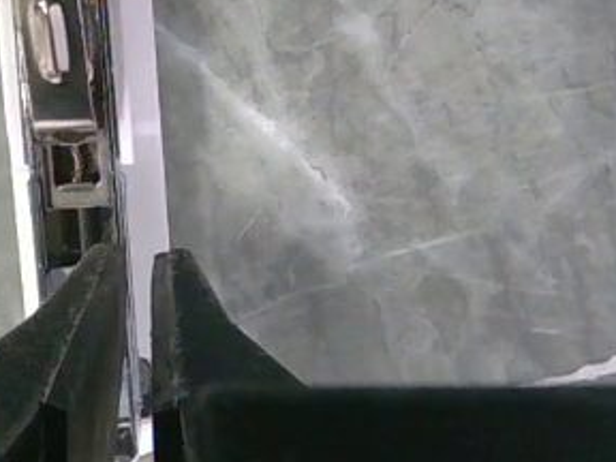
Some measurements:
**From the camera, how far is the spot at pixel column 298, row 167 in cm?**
Approximately 19.0 centimetres

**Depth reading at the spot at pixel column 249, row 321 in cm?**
Approximately 19.6 centimetres

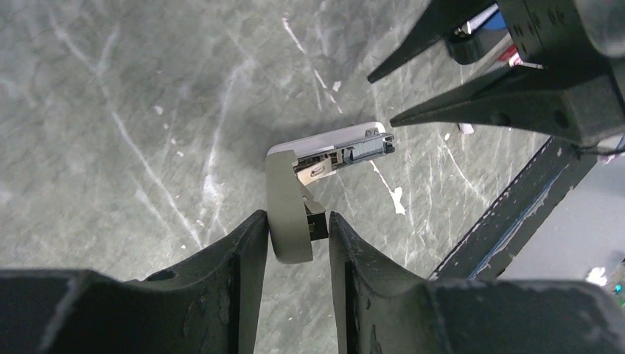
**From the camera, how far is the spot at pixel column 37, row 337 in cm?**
Approximately 3.0 centimetres

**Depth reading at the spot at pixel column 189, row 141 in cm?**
Approximately 20.8 centimetres

